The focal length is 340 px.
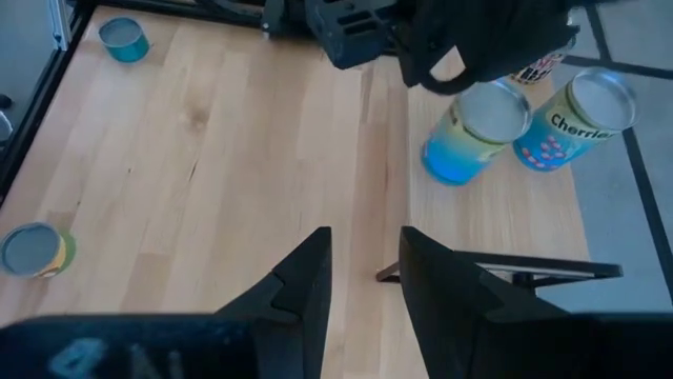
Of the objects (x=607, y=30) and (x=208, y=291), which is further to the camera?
(x=607, y=30)

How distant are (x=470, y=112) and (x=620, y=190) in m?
1.836

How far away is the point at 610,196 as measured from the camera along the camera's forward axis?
158.7 centimetres

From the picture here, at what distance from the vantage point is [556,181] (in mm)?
385

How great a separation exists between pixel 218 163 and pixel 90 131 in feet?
0.648

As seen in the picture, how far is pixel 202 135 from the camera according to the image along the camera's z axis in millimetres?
517

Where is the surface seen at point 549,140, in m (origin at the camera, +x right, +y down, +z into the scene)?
(0.221, -0.047, 0.346)

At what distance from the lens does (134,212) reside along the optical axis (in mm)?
464

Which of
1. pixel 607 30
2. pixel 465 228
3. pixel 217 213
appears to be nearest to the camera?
pixel 465 228

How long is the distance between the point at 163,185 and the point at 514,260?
0.452 m

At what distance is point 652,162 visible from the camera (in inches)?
67.08

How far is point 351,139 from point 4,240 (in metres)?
0.467

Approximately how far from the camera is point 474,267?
0.077 meters

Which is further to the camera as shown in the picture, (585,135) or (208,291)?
(208,291)

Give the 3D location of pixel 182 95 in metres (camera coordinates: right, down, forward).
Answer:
(-0.246, -0.146, 0.539)

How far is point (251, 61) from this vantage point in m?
0.577

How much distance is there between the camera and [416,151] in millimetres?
379
